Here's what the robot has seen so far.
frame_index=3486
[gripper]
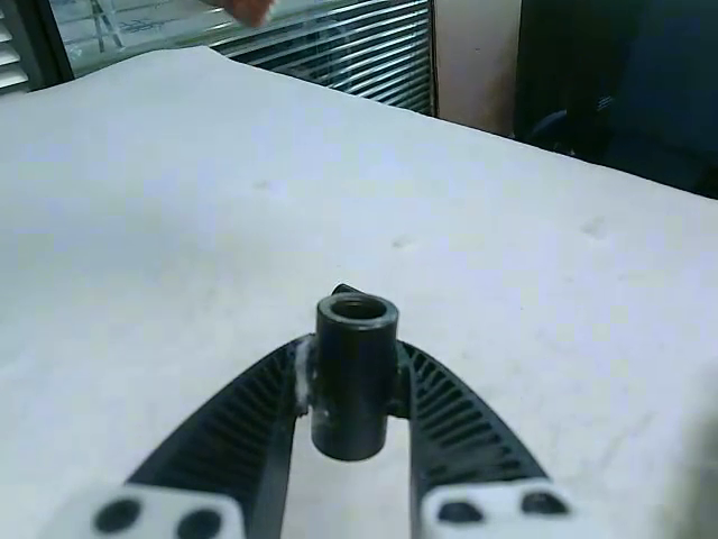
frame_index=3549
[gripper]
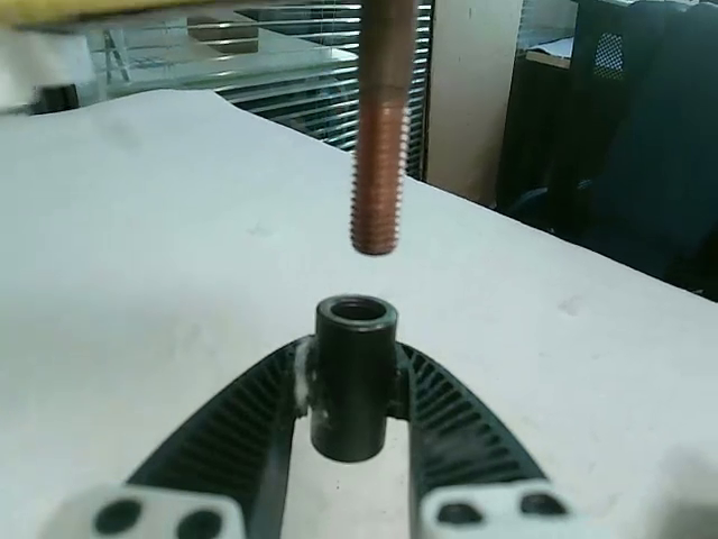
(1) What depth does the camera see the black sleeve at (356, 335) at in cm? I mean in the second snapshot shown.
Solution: 11.8 centimetres
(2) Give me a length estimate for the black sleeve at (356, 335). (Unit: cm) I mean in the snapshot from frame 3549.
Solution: 4.2 centimetres
